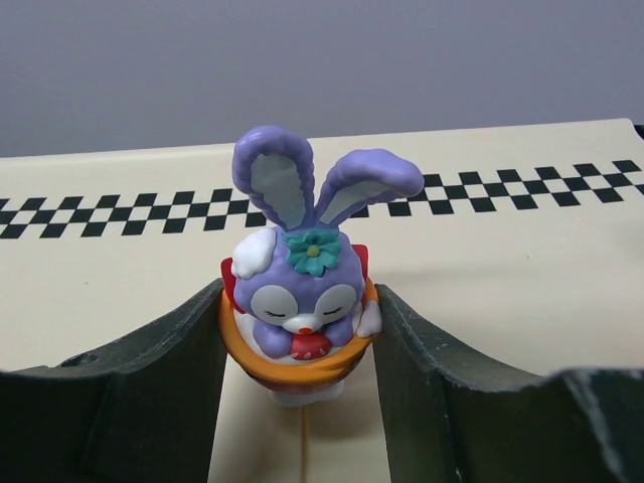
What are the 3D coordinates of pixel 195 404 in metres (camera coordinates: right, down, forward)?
(-0.032, 0.041, 0.101)

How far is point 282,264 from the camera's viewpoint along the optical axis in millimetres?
112

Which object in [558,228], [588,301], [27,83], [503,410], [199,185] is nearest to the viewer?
[503,410]

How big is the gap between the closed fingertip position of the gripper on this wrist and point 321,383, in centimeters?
4.0

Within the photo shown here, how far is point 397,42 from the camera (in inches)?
13.59

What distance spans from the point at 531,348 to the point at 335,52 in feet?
0.962

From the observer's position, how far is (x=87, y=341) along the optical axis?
0.581 feet

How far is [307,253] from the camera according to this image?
0.111 meters

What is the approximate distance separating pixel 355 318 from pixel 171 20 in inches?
12.53

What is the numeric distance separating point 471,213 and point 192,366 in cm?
17.8

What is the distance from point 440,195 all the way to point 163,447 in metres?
0.199

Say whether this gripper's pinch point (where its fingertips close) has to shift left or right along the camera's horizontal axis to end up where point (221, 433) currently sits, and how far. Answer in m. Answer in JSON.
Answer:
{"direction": "left", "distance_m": 0.030}

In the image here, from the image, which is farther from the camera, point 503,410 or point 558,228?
point 558,228

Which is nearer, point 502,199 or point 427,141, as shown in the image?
point 502,199

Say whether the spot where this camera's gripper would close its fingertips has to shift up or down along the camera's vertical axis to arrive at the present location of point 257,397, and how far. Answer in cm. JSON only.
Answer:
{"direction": "down", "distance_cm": 4.2}

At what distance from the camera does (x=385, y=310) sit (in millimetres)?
120

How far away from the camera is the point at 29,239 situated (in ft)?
0.746

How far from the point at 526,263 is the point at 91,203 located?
0.257 metres

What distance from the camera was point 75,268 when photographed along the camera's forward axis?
0.211 meters

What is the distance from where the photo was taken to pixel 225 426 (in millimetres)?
146

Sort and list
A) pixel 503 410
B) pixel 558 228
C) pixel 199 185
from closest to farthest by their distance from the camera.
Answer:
pixel 503 410, pixel 558 228, pixel 199 185

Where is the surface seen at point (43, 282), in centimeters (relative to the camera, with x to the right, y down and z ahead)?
(-14.5, 2.0, 20.4)

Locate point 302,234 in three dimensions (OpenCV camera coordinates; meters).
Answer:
(-0.005, -0.003, 0.111)

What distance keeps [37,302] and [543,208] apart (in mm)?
275

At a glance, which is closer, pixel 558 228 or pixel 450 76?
pixel 558 228

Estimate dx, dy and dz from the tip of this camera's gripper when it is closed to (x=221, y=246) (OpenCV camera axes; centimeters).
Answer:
(-4.8, -1.7, 6.6)

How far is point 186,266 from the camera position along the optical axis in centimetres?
20.7
